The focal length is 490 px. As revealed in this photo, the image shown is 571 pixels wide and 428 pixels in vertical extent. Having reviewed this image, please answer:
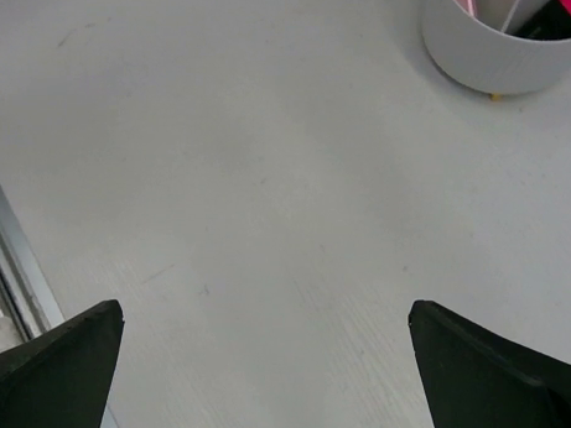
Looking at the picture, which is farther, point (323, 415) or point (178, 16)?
point (178, 16)

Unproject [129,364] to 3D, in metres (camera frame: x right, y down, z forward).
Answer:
(-0.128, 0.124, 0.391)

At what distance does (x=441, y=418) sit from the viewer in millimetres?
121

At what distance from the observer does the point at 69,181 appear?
0.44 metres

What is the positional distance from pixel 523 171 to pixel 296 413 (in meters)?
0.28

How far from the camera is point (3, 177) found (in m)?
0.45

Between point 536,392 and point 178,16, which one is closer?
point 536,392

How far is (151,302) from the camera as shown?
1.331ft

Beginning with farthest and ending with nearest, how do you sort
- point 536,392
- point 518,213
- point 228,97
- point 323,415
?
1. point 228,97
2. point 518,213
3. point 323,415
4. point 536,392

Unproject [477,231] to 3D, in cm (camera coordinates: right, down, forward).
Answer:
(16.2, 1.5, 41.4)

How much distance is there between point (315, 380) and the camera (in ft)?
1.25

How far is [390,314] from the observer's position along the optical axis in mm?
396

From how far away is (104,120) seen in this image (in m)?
0.46

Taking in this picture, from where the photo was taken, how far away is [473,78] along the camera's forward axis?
0.42 metres

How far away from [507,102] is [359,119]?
13.4 cm

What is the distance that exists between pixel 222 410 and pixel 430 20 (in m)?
0.37

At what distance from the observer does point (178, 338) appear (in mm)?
396

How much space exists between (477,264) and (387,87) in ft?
0.59

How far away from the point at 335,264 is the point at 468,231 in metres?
0.12

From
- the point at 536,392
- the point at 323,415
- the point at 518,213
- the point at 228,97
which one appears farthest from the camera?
the point at 228,97

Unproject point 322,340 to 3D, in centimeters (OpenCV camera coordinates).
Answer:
(3.0, 10.3, 39.1)

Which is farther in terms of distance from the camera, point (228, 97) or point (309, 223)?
point (228, 97)

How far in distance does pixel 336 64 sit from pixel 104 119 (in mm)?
225
